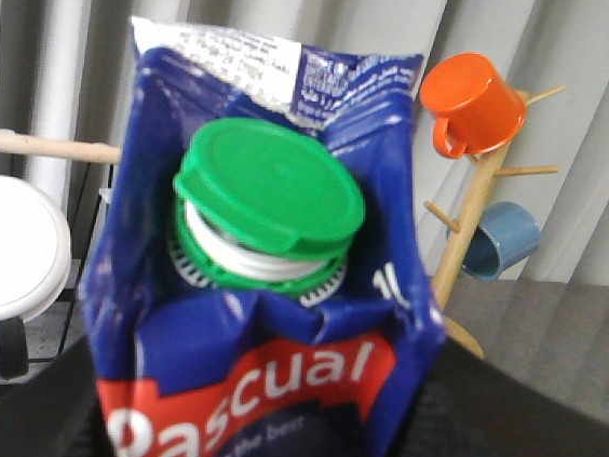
Input: My hand camera: how far up or down to the carton at (264, 325) from my aim? Use a full sentence.
Output: The gripper's vertical error to the carton at (264, 325), expressed in its own frame, is 1.2 inches up.
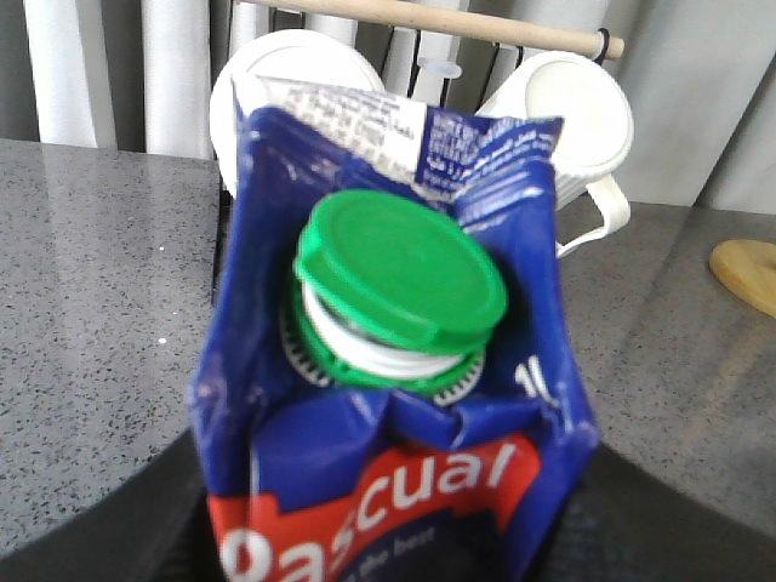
Input: My hand camera: how far up or down to the carton at (388, 400) from my aim? Use a full sentence.
Output: The gripper's vertical error to the carton at (388, 400), expressed in its own frame, is 1.3 inches up.
